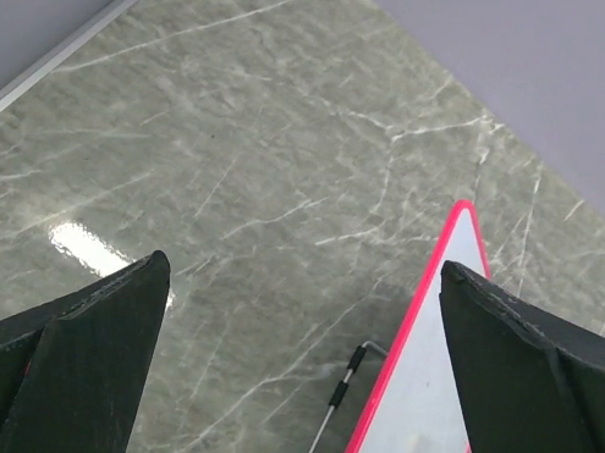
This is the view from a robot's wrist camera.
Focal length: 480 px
Seen from the camera, pixel x=28, y=111 lies at a depth of 443 millimetres.
Straight-line distance, pixel x=269, y=42 to pixel x=114, y=99: 193 millimetres.
In this photo, of pixel x=172, y=158 and pixel x=269, y=42, the one closer to the camera is pixel x=172, y=158.
